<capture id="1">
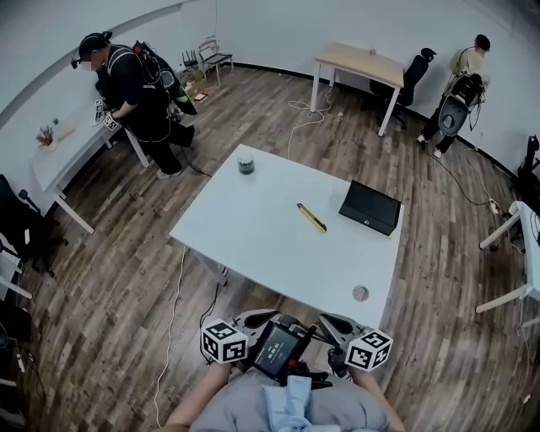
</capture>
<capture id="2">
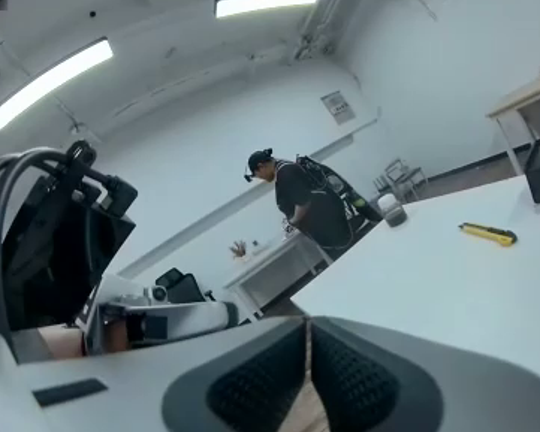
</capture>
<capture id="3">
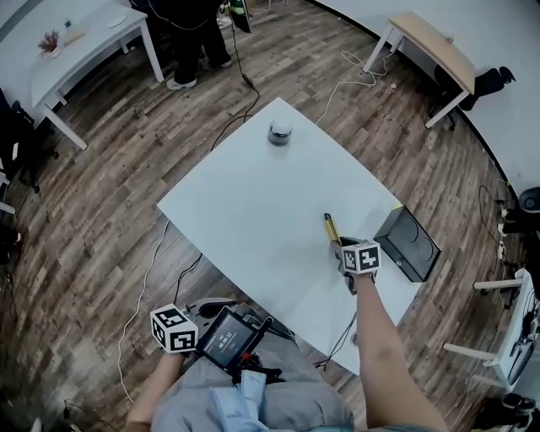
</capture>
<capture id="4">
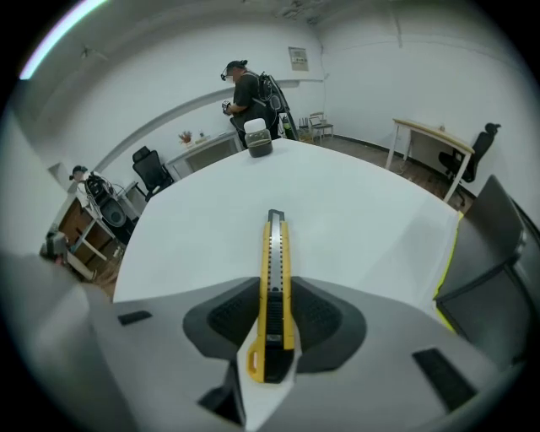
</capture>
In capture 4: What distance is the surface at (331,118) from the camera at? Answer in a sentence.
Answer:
From the look of it, the surface at (331,118) is 8.3 ft from the camera.
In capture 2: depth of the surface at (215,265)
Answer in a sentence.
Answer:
The depth at the surface at (215,265) is 9.4 ft.
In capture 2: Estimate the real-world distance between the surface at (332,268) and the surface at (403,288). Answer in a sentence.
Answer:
The surface at (332,268) and the surface at (403,288) are 1.2 ft apart.
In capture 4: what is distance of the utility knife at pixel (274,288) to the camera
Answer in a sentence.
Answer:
The utility knife at pixel (274,288) sits 0.3 ft from the camera.
